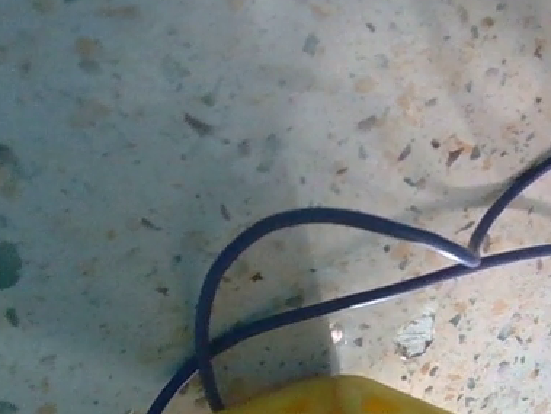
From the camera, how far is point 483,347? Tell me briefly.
Somewhere near 10.3 cm.
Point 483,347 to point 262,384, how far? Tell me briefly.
Around 4.4 cm, point to point.
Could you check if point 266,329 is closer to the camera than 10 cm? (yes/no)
Yes
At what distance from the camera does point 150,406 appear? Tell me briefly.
I'd say 8.0 cm.
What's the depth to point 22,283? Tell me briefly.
Looks like 6.7 cm.
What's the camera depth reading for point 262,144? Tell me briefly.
It's 7.2 cm away.
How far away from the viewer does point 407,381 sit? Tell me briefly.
I'd say 9.8 cm.
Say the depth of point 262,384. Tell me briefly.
8.6 cm, roughly.
